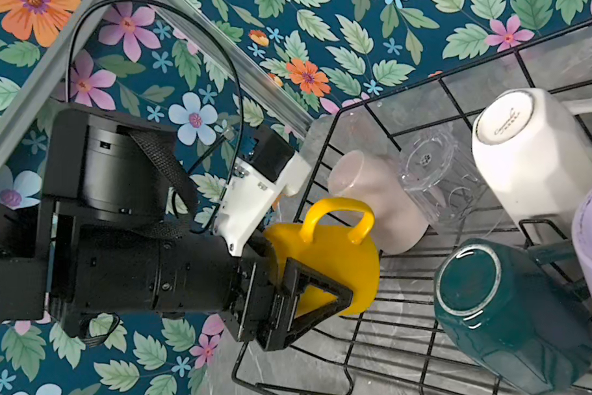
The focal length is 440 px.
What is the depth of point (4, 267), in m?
0.25
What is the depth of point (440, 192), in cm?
40.1
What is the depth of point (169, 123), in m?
0.76
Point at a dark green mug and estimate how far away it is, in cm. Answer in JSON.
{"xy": [514, 318], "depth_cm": 26.6}
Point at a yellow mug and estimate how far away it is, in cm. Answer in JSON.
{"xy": [336, 250], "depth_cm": 38.2}
